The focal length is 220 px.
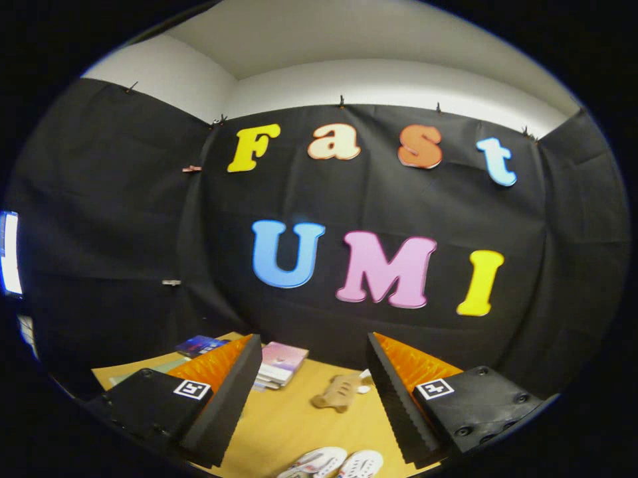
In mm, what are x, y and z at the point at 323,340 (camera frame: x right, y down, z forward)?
(18, 493, 828)

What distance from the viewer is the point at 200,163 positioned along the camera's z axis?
1191 mm

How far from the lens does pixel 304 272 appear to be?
2.925 ft

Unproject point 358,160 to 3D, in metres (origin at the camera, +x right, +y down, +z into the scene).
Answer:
(0.168, -0.385, 0.869)

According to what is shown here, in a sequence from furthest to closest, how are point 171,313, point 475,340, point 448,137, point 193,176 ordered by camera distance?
point 193,176
point 171,313
point 448,137
point 475,340

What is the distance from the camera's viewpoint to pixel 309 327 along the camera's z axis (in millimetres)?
856

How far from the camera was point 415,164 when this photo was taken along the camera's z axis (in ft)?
2.615

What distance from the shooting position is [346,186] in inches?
34.44

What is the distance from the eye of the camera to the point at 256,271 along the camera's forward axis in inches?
38.08

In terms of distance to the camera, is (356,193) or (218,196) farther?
(218,196)

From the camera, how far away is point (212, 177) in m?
1.135

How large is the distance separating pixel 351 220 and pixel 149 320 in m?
1.199

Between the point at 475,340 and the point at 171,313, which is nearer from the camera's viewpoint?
the point at 475,340

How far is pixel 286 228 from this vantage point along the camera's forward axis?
0.938m

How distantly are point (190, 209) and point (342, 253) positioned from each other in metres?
0.932

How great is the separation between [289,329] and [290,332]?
19mm

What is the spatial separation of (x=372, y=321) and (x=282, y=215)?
0.639 m

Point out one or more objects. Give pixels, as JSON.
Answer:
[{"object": "wooden table", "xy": [280, 425]}]
